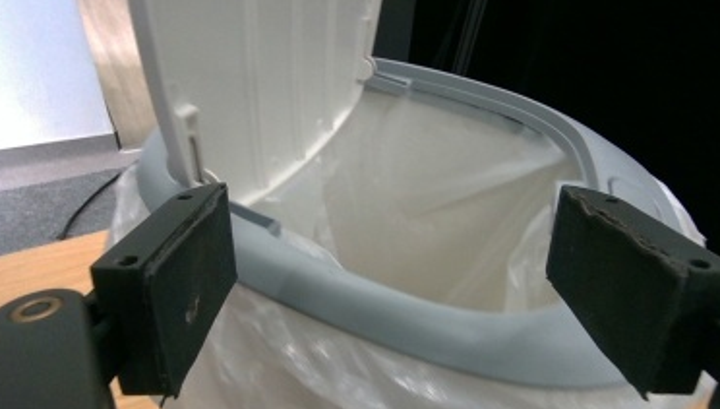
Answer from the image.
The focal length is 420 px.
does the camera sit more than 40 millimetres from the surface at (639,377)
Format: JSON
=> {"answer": true}
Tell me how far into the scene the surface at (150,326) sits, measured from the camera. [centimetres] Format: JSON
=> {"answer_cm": 7}
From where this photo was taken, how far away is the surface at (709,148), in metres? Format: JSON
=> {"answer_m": 1.03}
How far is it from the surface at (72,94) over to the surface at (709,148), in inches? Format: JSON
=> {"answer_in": 75}
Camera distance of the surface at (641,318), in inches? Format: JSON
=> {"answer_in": 3}
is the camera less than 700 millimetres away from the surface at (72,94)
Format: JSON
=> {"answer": false}
